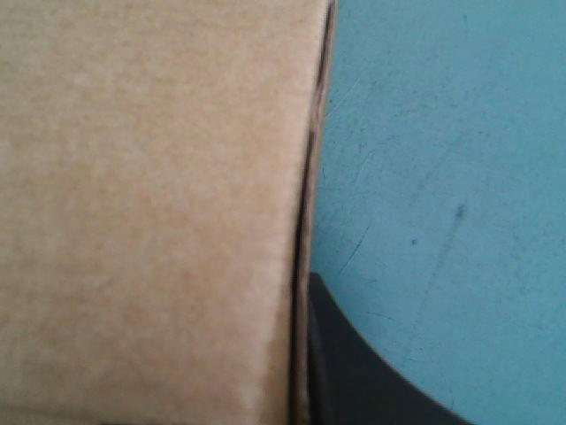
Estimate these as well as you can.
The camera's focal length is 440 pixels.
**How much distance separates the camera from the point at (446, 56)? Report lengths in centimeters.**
31.7

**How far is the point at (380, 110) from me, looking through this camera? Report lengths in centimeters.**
31.2

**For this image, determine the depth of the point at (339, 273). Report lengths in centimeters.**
29.4

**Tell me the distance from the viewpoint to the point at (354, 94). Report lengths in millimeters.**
315

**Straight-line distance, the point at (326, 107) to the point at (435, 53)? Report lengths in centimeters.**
8.8

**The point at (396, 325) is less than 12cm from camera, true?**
no

